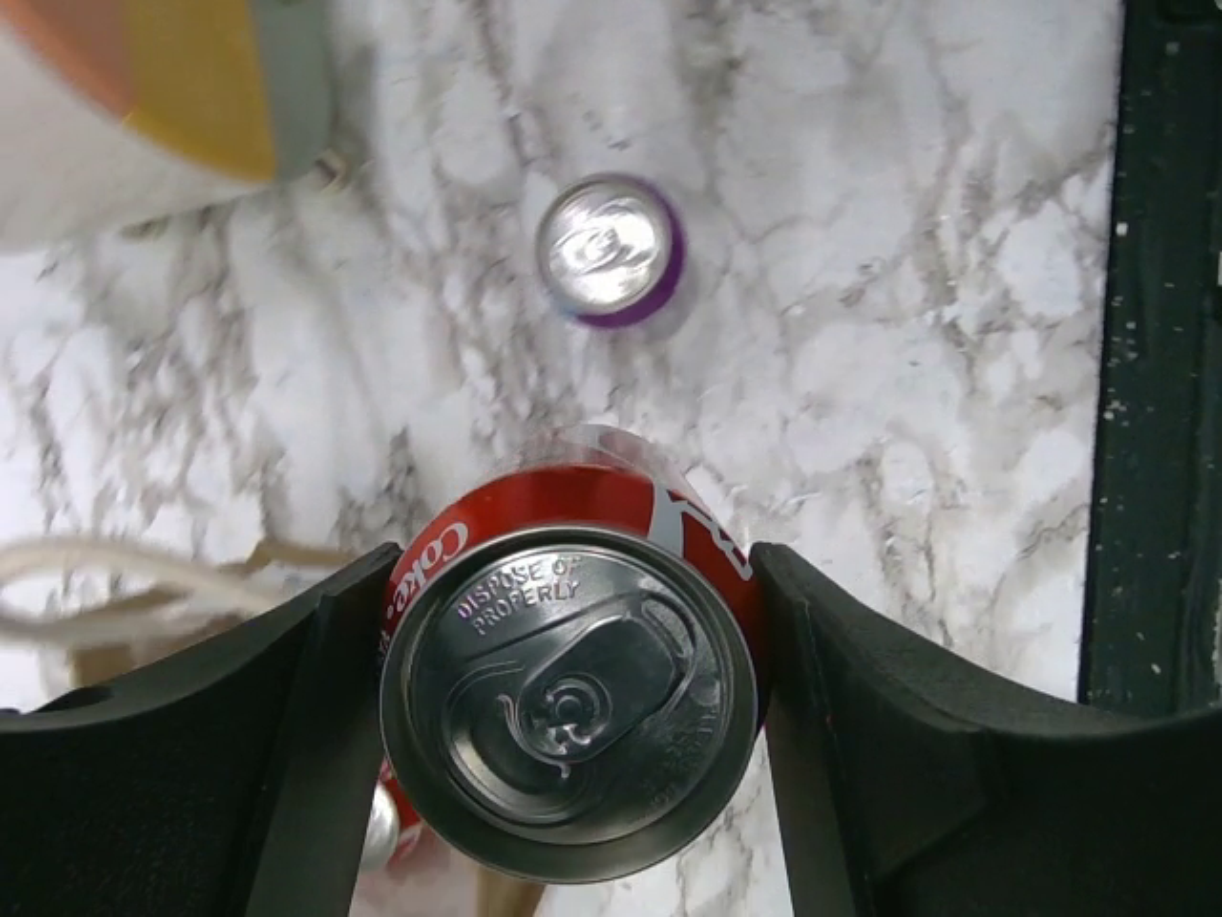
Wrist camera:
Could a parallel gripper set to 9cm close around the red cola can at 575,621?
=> yes
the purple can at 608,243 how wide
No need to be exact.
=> 6cm
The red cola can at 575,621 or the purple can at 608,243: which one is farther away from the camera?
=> the purple can
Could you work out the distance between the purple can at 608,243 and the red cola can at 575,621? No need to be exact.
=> 22cm
